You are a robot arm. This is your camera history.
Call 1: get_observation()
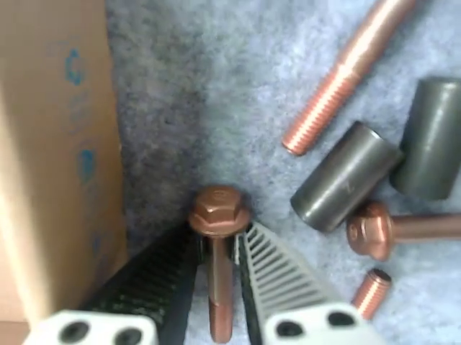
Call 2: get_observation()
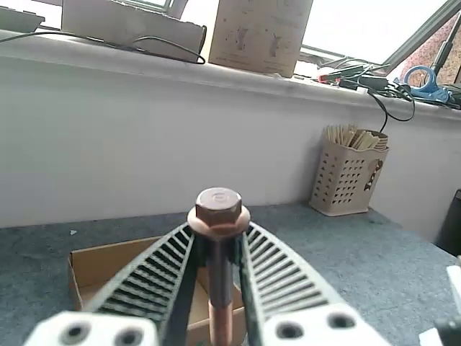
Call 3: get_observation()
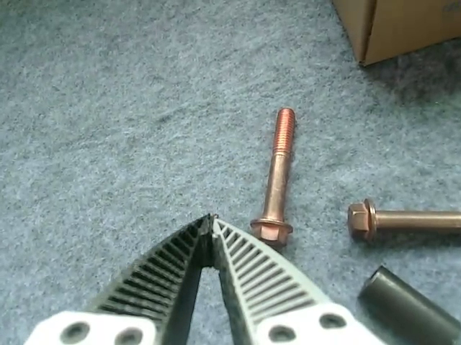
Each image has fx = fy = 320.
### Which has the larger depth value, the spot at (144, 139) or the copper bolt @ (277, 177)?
Looks like the spot at (144, 139).

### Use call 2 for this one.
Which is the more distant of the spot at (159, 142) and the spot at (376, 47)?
I think the spot at (376, 47).

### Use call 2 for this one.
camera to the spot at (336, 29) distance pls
The depth is 1.150m.

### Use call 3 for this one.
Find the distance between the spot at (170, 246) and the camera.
Depth: 0.104m.

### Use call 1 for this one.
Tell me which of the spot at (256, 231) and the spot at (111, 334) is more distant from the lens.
The spot at (256, 231) is further away.

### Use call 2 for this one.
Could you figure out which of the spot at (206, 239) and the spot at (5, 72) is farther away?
The more distant is the spot at (5, 72).

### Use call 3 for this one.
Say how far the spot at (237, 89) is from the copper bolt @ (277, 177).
0.067m

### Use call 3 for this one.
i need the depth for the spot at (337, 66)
About 0.186m.

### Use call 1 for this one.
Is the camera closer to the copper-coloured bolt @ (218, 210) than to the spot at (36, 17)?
No.

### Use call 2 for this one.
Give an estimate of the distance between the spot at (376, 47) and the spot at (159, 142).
approx 1.040m

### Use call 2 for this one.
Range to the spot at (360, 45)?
The camera is 1.209m from the spot at (360, 45).

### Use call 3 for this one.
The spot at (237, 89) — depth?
Somewhere near 0.200m.

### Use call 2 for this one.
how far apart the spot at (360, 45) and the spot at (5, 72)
1.168m

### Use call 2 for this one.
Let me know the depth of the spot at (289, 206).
Around 0.716m.

